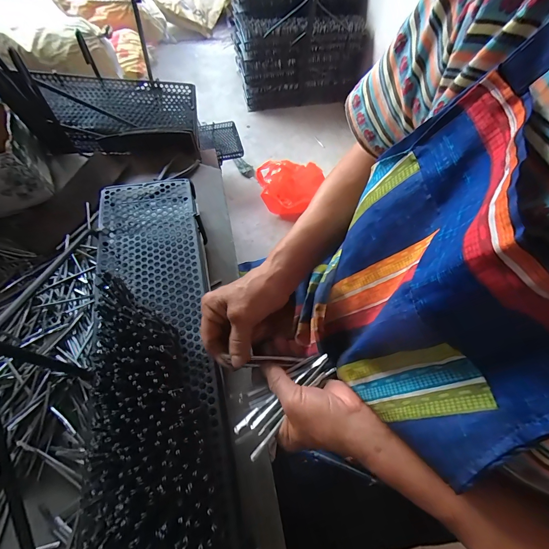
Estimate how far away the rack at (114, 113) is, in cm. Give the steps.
Edges: (50, 109), (198, 119)
Actual size ~ 34.1 cm
Apparent size = sqrt((198 - 50)**2 + (119 - 109)**2) = 148 px
Focal length ~ 290 px
Depth = focal length * actual size / apparent size = 290 * 34.1 / 148 = 66.8 cm
